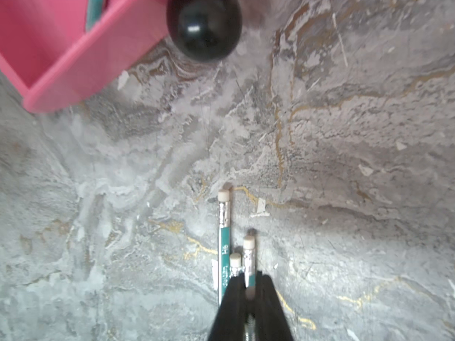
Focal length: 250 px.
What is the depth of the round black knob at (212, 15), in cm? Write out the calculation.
Real size ≈ 2.9 cm
Endpoints: (167, 26), (240, 10)
Apparent size = √((240 - 167)² + (26 - 10)²) = 75 px
Distance from the camera = focal length · real size / apparent size = 250 · 2.9 / 75 = 9.7 cm
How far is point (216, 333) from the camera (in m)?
0.060
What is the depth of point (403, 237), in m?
0.125
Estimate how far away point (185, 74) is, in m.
0.153
